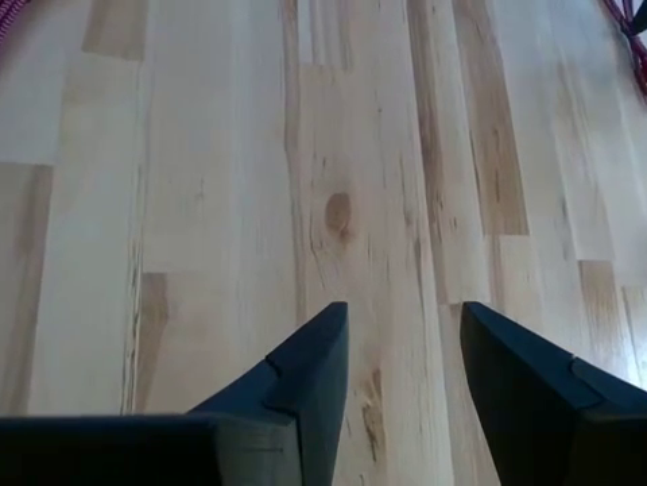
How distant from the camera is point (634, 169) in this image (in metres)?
0.373

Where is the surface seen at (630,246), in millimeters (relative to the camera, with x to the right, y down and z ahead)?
(263, 3, 348)

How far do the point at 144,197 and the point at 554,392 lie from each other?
0.237 m

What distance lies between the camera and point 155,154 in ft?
0.851

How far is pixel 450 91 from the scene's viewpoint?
33.3 cm

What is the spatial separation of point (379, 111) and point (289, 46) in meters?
0.075

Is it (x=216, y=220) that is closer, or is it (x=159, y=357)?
(x=159, y=357)

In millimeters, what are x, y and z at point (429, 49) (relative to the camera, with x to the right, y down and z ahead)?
(84, -153, 337)

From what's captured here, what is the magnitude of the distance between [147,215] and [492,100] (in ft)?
0.886

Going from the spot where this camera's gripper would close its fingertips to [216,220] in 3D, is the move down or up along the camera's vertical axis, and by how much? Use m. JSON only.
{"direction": "up", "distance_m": 0.031}

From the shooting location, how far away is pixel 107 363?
0.749 feet

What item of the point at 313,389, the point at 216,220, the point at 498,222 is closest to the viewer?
the point at 313,389

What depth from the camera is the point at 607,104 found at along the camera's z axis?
0.384 metres

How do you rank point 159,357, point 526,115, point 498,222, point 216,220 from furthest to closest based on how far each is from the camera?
point 526,115
point 498,222
point 216,220
point 159,357

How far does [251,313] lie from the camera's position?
0.252 meters

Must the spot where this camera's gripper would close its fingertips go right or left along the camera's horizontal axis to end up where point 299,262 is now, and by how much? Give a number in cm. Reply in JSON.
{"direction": "left", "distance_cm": 3.6}

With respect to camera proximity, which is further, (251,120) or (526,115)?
(526,115)

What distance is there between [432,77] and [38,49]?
0.252 metres

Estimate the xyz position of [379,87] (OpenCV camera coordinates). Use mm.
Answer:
(41, -113, 314)

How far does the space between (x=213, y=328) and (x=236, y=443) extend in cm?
21.5

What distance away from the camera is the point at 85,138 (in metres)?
0.251

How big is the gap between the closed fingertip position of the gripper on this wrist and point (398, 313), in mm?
173

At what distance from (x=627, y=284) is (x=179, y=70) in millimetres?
371

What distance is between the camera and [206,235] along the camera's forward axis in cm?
25.6

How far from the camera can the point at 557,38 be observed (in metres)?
0.385

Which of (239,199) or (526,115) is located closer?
(239,199)

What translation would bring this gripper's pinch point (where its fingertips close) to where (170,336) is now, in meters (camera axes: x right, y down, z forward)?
(-0.102, 0.031, 0.131)
